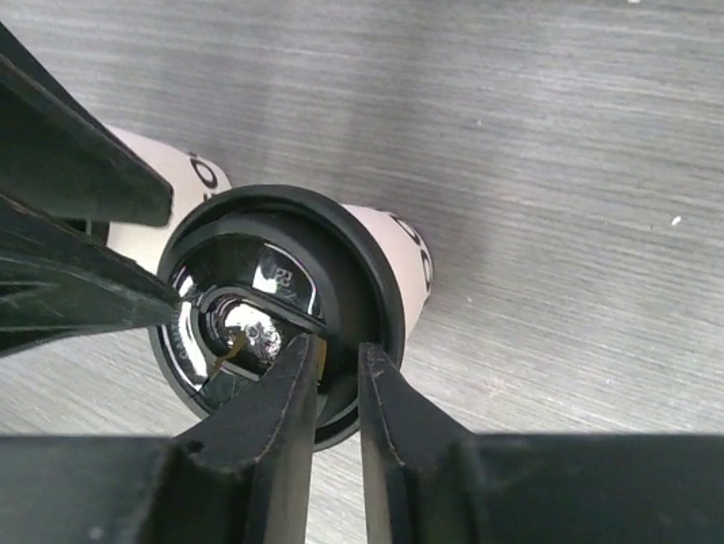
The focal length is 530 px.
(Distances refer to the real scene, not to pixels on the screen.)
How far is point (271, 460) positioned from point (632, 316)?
0.207m

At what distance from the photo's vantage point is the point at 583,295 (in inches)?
9.30

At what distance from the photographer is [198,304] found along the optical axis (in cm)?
16.2

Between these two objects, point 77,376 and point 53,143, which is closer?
point 53,143

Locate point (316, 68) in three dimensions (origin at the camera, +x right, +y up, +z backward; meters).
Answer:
(-0.024, 0.105, -0.278)

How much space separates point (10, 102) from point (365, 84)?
0.583ft

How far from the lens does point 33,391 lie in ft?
1.278

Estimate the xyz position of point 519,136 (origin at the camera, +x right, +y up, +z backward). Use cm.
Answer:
(7.1, 6.1, -24.2)

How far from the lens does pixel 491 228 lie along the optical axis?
0.249m

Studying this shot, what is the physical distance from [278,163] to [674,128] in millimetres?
186

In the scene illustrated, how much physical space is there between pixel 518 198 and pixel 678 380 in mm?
102

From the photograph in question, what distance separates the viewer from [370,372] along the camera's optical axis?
11.4cm

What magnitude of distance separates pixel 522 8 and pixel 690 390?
0.178 m

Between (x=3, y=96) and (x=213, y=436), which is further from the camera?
(x=3, y=96)

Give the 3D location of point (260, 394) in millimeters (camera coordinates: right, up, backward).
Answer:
(-19, -23, -100)

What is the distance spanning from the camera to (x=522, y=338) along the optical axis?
0.812 feet

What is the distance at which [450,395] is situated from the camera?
263mm

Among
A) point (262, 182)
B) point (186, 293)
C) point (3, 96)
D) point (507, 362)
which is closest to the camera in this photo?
point (3, 96)

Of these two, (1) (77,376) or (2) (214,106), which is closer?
(2) (214,106)

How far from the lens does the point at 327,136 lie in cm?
27.8

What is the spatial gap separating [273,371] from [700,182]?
194mm

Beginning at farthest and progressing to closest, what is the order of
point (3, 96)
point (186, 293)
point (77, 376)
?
point (77, 376) → point (186, 293) → point (3, 96)

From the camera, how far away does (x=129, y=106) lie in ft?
1.080
